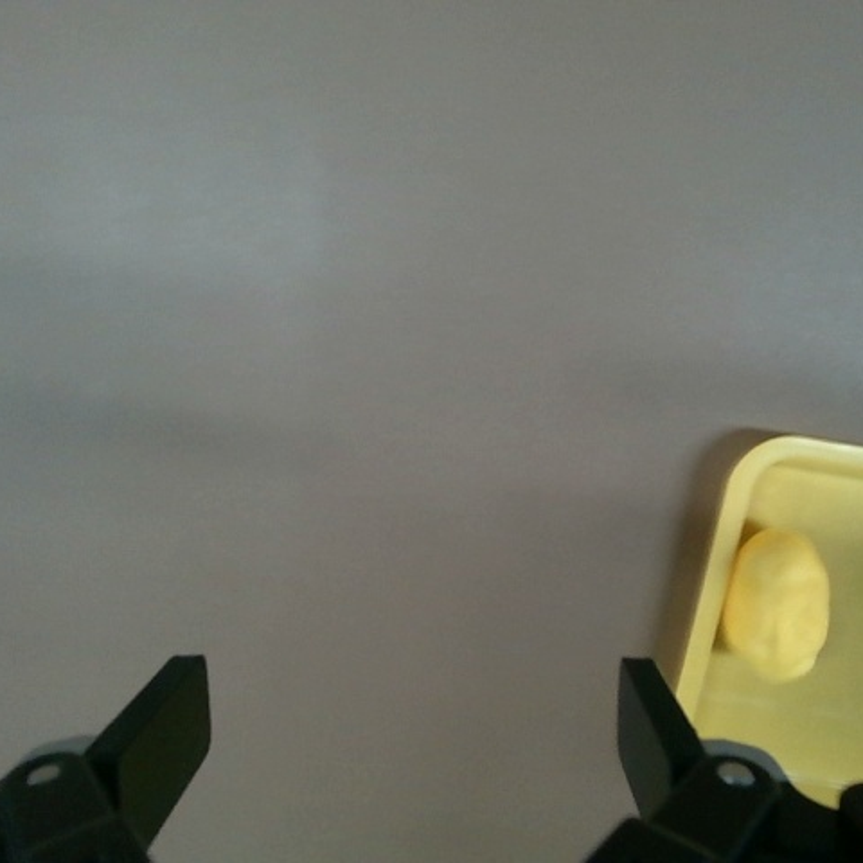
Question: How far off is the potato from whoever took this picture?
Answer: 417 mm

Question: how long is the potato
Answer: 88 mm

